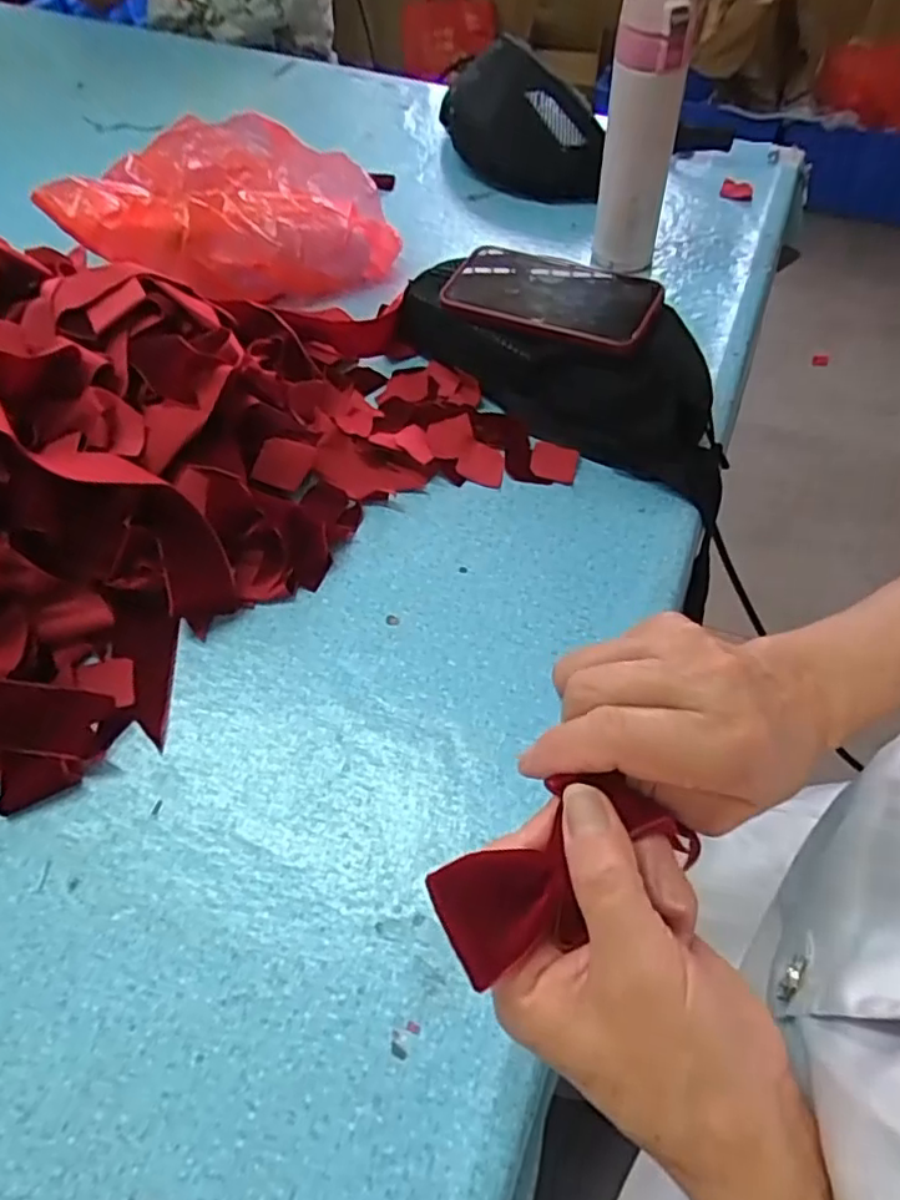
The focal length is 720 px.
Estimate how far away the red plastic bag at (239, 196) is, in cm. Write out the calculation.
Edge pixels: (67, 177), (365, 287)
True span: about 29.3 cm
Apparent span = sqrt((365 - 67)^2 + (287 - 177)^2) = 318 px
Distance = focal length * true span / apparent span = 720 * 29.3 / 318 = 66.3 cm
